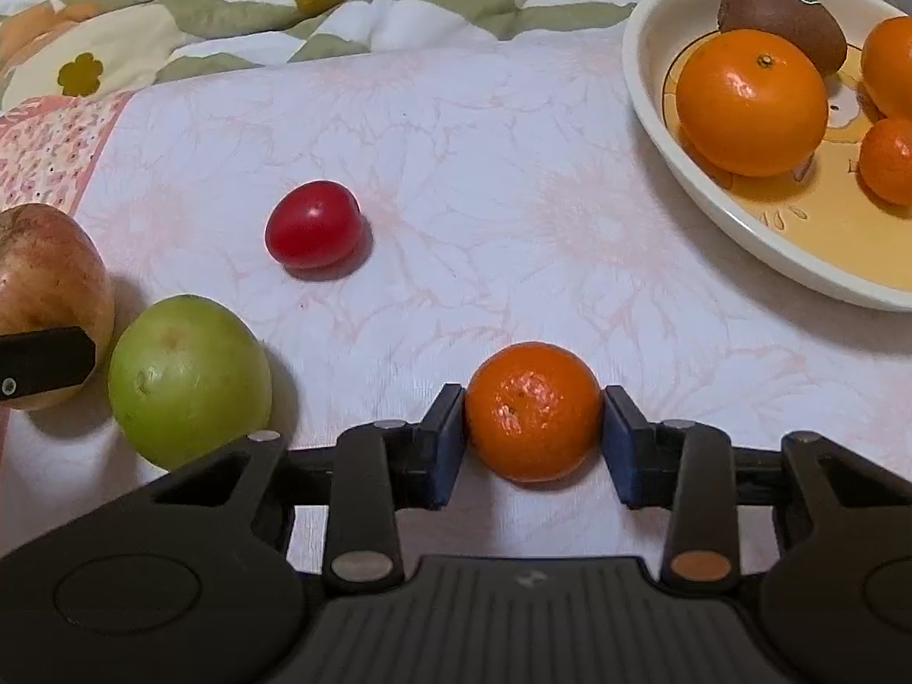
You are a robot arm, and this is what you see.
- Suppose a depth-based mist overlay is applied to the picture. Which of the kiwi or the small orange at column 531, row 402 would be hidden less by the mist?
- the small orange
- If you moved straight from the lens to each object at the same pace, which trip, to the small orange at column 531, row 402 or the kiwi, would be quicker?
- the small orange
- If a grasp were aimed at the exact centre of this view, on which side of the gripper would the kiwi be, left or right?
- right
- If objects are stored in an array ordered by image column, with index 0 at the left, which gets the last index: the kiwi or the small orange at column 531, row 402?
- the kiwi
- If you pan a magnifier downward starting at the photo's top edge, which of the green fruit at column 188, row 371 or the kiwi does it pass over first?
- the kiwi
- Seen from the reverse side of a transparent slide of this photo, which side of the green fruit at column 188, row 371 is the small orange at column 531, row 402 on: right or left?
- left
